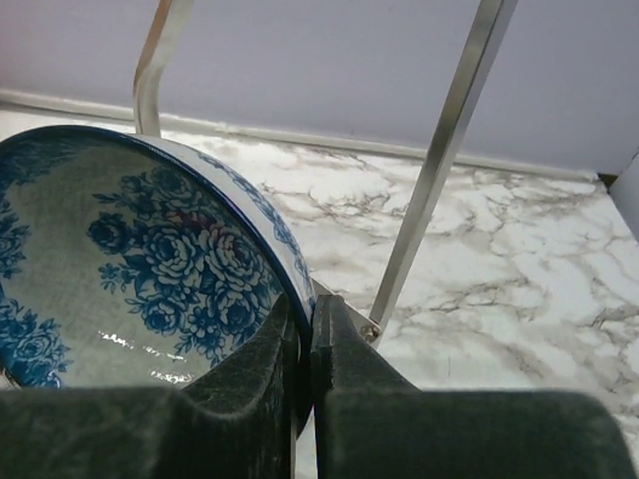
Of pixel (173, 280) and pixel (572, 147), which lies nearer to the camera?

pixel (173, 280)

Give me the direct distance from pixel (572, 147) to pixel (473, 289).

31.4 centimeters

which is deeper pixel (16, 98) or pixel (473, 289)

pixel (16, 98)

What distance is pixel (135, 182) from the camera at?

15.7 centimeters

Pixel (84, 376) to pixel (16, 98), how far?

54.7 centimeters

